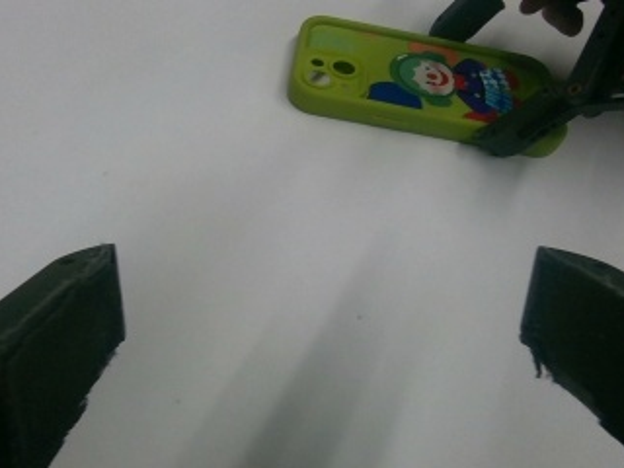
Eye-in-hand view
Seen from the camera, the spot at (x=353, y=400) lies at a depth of 15.1 cm.
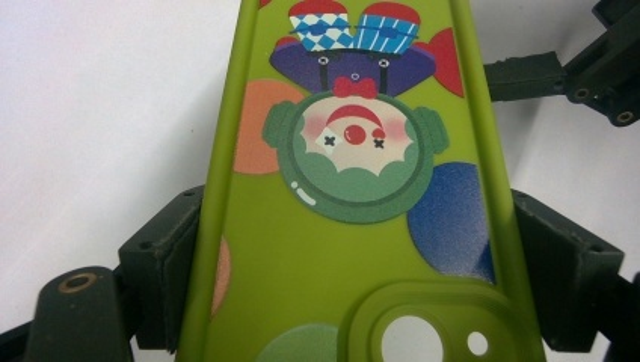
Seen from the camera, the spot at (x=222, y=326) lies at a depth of 6.6 cm.
